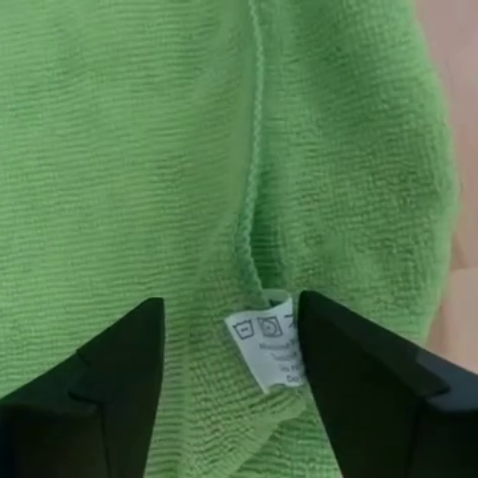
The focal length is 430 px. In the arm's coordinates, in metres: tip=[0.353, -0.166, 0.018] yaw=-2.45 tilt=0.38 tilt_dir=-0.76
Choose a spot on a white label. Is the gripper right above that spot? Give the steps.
White label: at (268, 348)
Spot straight below the gripper: (233, 318)
Gap right in the picture ≈ 0.008 m
Gap up in the picture ≈ -0.007 m
Picture right, in the arm's axes = (cos(yaw), sin(yaw)) = (cos(-2.45), sin(-2.45)) = (-0.770, -0.638)
Picture up, in the arm's axes = (-sin(yaw), cos(yaw)) = (0.638, -0.770)
Move = gap right × picture right + gap up × picture up = 0.008 × (-0.770, -0.638) + (-0.007) × (0.638, -0.770) = (-0.011, 0.000) m
New position = tip + move = (0.353, -0.166) + (-0.011, 0.000) = (0.342, -0.166) m
Distance to move = √((-0.011)² + 0.000²) = 0.011 m
Lined up (within 0.02 m)? 0.011 < 0.02, so yes
